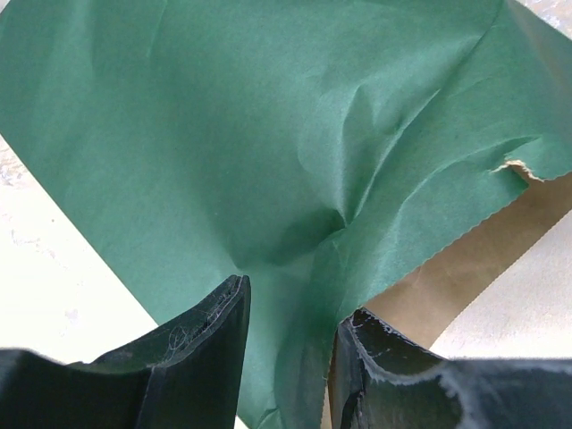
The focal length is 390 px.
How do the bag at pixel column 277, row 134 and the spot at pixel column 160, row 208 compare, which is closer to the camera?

The bag at pixel column 277, row 134.

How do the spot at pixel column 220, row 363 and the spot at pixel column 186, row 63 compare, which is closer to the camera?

The spot at pixel column 220, row 363.

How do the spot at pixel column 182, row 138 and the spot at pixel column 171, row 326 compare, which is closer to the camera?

The spot at pixel column 171, row 326.

